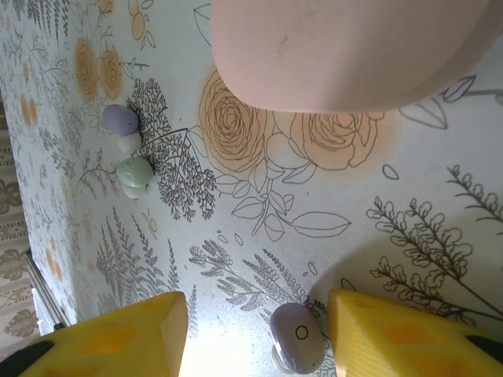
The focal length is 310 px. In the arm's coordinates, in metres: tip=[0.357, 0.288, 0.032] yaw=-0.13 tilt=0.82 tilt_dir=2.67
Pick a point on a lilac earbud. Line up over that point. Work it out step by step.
Lilac earbud: at (297, 344)
Spot straight below the gripper: (294, 283)
Gap right in the image ≈ 0.010 m
Gap up in the image ≈ -0.012 m
Image right, in the arm's axes = (cos(yaw), sin(yaw)) = (cos(-0.13), sin(-0.13)) = (0.992, -0.130)
Image up, in the arm's axes = (-sin(yaw), cos(yaw)) = (0.130, 0.992)
Move = gap right × image right + gap up × image up = 0.010 × (0.992, -0.130) + (-0.012) × (0.130, 0.992) = (0.008, -0.013) m
Goal = tip + move = (0.357, 0.288) + (0.008, -0.013) = (0.365, 0.275) m
Length of the move = √(0.008² + (-0.013)²) = 0.015 m
Lined up before moving (within 0.02 m)? 0.015 < 0.02, so yes
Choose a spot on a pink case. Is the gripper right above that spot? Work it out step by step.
Pink case: at (354, 47)
Spot straight below the gripper: (294, 283)
Gap right in the image ≈ 0.033 m
Gap up in the image ≈ 0.066 m
Image right, in the arm's axes = (cos(yaw), sin(yaw)) = (cos(-0.13), sin(-0.13)) = (0.992, -0.130)
Image up, in the arm's axes = (-sin(yaw), cos(yaw)) = (0.130, 0.992)
Move = gap right × image right + gap up × image up = 0.033 × (0.992, -0.130) + 0.066 × (0.130, 0.992) = (0.041, 0.061) m
Goal = tip + move = (0.357, 0.288) + (0.041, 0.061) = (0.398, 0.349) m
Length of the move = √(0.041² + 0.061²) = 0.073 m
Lined up (within 0.02 m)? 0.073 ≥ 0.02, so no
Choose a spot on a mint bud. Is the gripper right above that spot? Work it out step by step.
Mint bud: at (135, 171)
Spot straight below the gripper: (294, 283)
Gap right in the image ≈ -0.090 m
Gap up in the image ≈ 0.033 m
Image right, in the arm's axes = (cos(yaw), sin(yaw)) = (cos(-0.13), sin(-0.13)) = (0.992, -0.130)
Image up, in the arm's axes = (-sin(yaw), cos(yaw)) = (0.130, 0.992)
Move = gap right × image right + gap up × image up = -0.090 × (0.992, -0.130) + 0.033 × (0.130, 0.992) = (-0.085, 0.044) m
Goal = tip + move = (0.357, 0.288) + (-0.085, 0.044) = (0.272, 0.332) m
Length of the move = √((-0.085)² + 0.044²) = 0.096 m
Lined up (within 0.02 m)? 0.096 ≥ 0.02, so no
